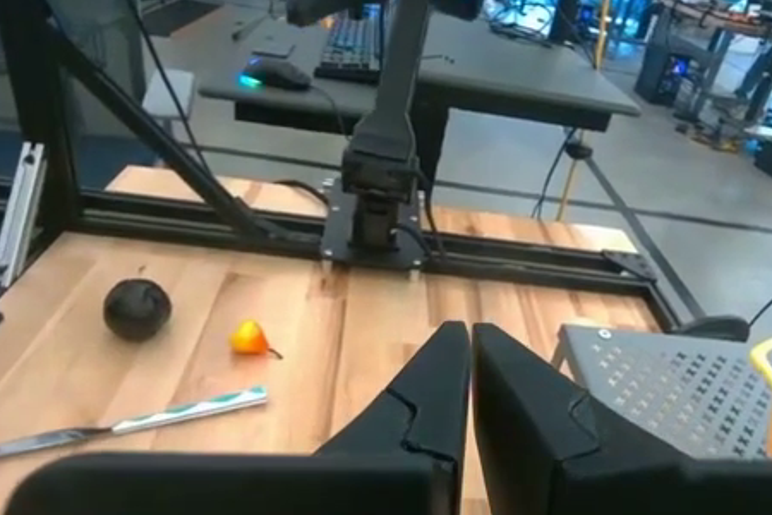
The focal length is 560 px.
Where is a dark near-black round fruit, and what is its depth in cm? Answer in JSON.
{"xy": [139, 302], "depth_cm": 51.0}
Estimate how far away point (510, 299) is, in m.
0.688
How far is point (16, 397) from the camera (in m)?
0.450
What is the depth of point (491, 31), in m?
1.360
